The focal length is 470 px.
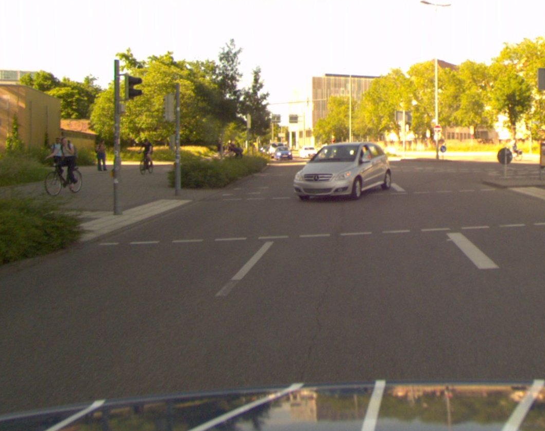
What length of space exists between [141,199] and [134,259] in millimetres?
7717

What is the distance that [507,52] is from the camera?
66.2m

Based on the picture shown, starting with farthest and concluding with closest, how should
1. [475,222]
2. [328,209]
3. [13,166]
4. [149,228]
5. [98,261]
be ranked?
[13,166] → [328,209] → [149,228] → [475,222] → [98,261]

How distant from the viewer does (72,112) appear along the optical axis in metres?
86.3

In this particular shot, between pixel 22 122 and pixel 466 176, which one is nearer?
pixel 466 176

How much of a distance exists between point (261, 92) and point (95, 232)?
24997mm

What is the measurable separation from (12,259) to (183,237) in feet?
9.74

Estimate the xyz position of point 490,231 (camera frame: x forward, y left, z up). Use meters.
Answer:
(7.95, -3.94, -0.33)

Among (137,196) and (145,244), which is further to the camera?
(137,196)

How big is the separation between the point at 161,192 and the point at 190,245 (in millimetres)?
9048

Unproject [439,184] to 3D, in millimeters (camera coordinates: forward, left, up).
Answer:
(16729, -6297, 1110)

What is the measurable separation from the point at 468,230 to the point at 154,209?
840 centimetres

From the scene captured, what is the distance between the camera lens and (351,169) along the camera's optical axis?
12.7 m

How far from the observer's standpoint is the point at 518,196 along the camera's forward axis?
11909mm

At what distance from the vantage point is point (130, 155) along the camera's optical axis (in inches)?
1653

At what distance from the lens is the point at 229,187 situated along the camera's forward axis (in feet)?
60.9

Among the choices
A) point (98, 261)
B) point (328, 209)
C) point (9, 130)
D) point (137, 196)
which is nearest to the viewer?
point (98, 261)

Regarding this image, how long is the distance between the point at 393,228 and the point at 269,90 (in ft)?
85.7

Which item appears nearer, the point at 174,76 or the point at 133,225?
the point at 133,225

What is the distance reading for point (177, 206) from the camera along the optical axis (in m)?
14.1

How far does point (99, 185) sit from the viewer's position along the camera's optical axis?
19368 millimetres

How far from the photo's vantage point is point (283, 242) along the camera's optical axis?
8.44 m

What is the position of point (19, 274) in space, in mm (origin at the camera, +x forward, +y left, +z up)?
(7314, 3168, -684)
